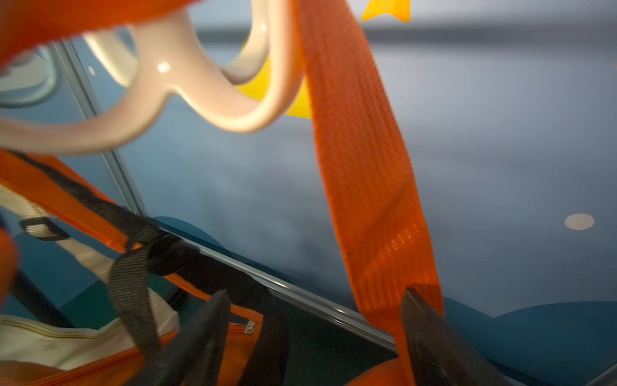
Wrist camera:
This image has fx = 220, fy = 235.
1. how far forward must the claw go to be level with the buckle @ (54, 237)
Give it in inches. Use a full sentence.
The fingertips would draw even with the buckle @ (54, 237) after a forward move of 3.9 in.
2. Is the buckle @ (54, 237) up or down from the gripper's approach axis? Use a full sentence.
In gripper coordinates, the vertical direction toward the buckle @ (54, 237) is down.
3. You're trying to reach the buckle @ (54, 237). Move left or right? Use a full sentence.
To center on the buckle @ (54, 237), the arm must translate left.
